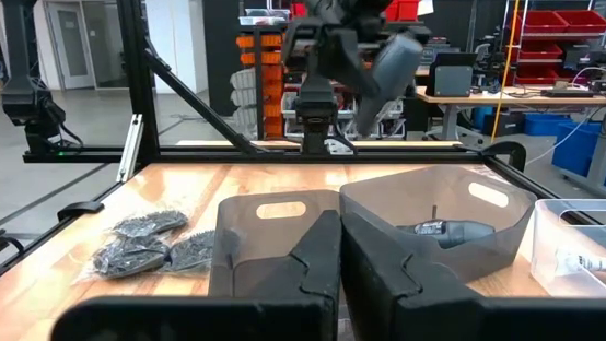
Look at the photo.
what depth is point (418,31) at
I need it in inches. 17 in
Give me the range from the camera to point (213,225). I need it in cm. 50 cm
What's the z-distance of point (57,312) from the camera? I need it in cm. 34 cm
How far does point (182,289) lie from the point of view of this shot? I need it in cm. 37 cm
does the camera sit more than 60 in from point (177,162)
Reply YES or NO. NO
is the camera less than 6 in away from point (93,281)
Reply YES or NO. NO
